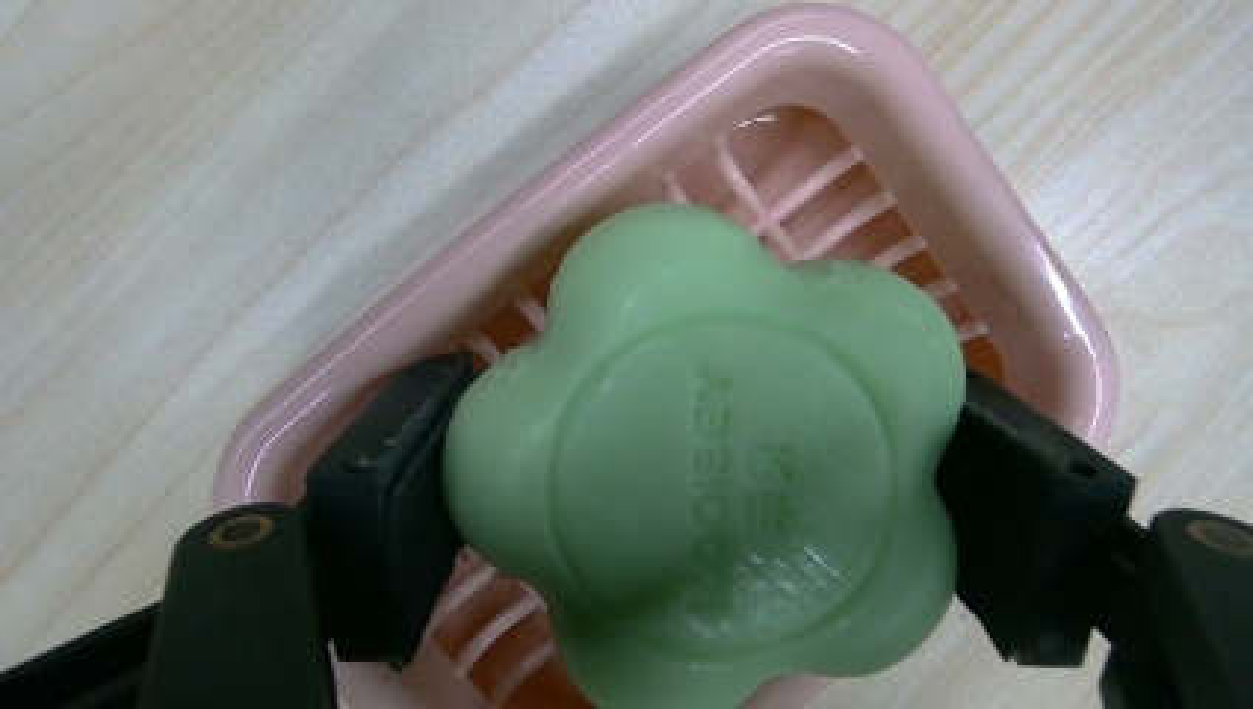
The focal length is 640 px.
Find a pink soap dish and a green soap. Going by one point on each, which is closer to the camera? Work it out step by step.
Pink soap dish: at (802, 131), depth ≈ 11.0 cm
Green soap: at (692, 450), depth ≈ 6.6 cm
Comparison: 6.6 < 11.0
Closer: green soap
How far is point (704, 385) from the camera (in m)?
0.065
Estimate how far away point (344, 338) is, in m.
0.089
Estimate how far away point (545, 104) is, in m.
0.117
